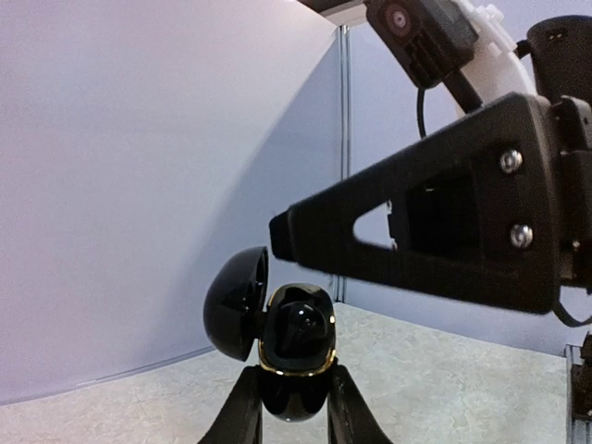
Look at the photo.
| the spot at (62, 315) camera distance | 45 centimeters |
| deeper of the spot at (205, 344) and the spot at (19, 200) | The spot at (205, 344) |
| nearer the camera, the spot at (81, 55) or the spot at (221, 357) | The spot at (81, 55) |
| estimated depth of the spot at (303, 321) | 9 centimeters |
| the spot at (371, 52) camera range | 90 centimeters |
